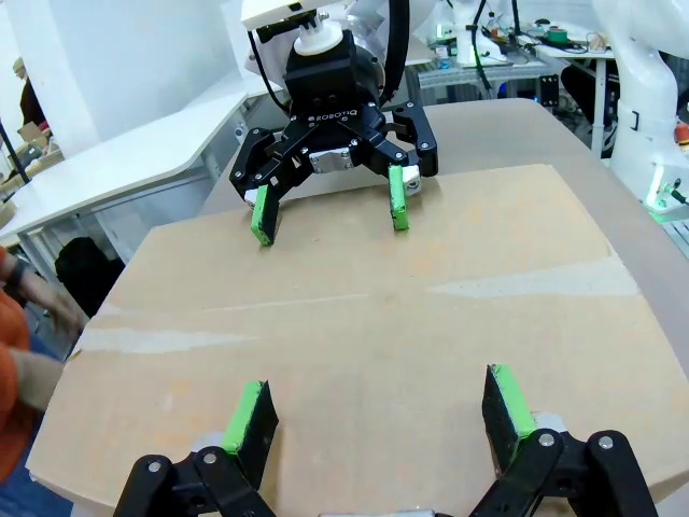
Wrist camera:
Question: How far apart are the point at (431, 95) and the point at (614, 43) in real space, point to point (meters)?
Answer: ~1.095 meters

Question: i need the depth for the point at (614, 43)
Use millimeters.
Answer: ~454 millimeters

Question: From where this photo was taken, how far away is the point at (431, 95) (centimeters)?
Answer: ~149.1 centimeters

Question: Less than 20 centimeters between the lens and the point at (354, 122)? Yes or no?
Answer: No

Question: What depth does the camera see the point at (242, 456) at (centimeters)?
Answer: ~10.1 centimeters

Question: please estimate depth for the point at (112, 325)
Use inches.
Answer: ~8.8 inches

